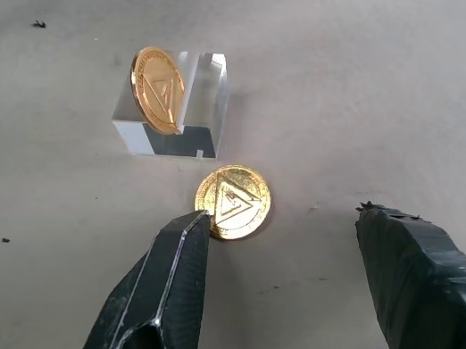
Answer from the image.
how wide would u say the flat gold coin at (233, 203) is 0.8 in
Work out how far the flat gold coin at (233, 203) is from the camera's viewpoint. 4.2 in
